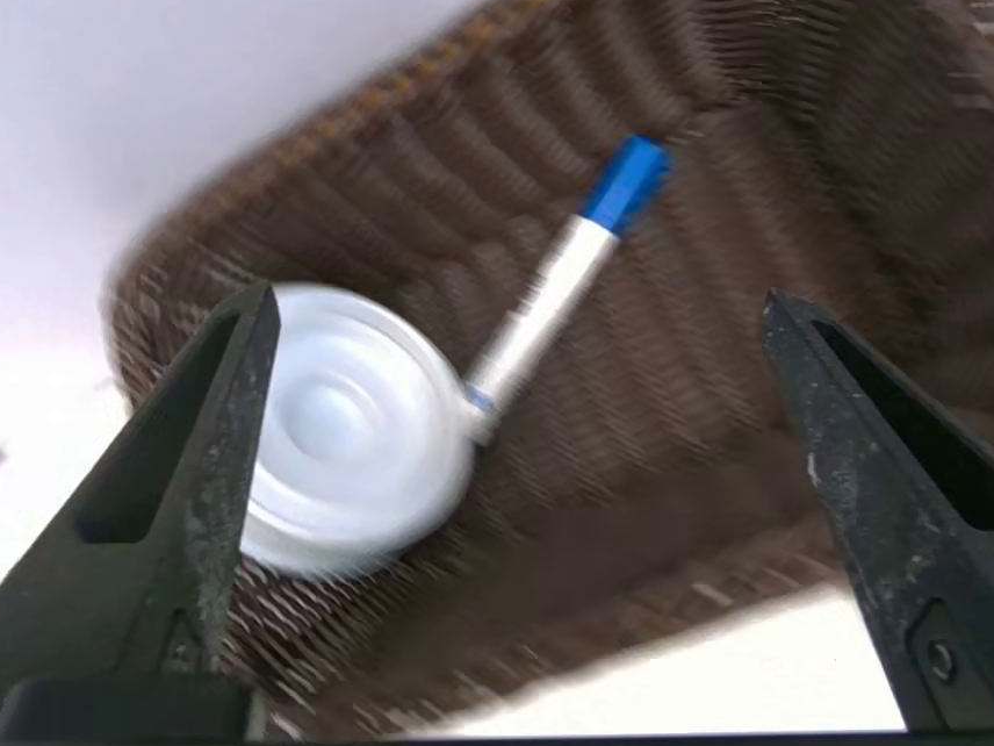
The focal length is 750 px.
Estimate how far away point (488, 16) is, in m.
0.250
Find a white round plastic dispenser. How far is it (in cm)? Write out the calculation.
Pixel: (364, 442)
Endpoints: (345, 575), (382, 307)
Size in pixels = sqrt((382 - 345)**2 + (575 - 307)**2) = 271 px
True size ~ 10.8 cm
Distance from the camera = focal length * true size / size in pixels = 750 * 10.8 / 271 = 29.9 cm
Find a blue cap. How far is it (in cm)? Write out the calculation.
Pixel: (627, 186)
Endpoints: (603, 225), (654, 142)
Size in pixels = sqrt((654 - 603)**2 + (225 - 142)**2) = 97 px
True size ~ 4.1 cm
Distance from the camera = focal length * true size / size in pixels = 750 * 4.1 / 97 = 31.7 cm
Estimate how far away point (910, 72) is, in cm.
21.9
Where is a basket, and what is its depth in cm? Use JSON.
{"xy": [895, 184], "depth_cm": 24.5}
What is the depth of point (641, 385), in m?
0.307
